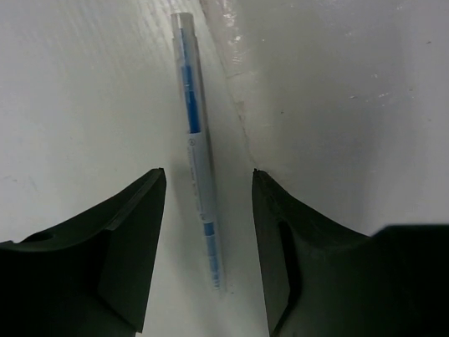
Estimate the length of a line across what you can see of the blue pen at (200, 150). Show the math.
Real span ~ 1.0 cm
Edges: (188, 152), (209, 149)
Span in the image = sqrt((209 - 188)**2 + (152 - 149)**2) = 21 px
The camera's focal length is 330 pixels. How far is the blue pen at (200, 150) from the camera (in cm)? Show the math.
Depth = focal length * real span / span in the image = 330 * 1.0 / 21 = 15.7 cm
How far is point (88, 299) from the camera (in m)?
0.07
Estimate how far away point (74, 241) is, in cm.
7.0
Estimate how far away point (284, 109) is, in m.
0.15
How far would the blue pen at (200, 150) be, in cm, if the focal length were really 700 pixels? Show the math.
Depth = focal length * real span / span in the image = 700 * 1.0 / 21 = 33.3 cm
